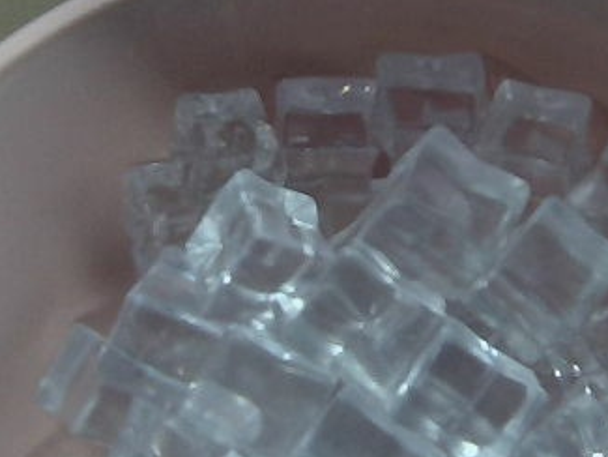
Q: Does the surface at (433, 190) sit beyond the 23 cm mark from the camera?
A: Nope.
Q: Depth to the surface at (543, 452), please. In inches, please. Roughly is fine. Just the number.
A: 7
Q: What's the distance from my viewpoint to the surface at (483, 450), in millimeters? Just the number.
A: 170
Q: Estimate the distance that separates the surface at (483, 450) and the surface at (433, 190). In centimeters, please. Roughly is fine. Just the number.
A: 5
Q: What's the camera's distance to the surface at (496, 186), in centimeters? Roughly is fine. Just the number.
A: 17
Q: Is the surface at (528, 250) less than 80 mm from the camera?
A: Nope.
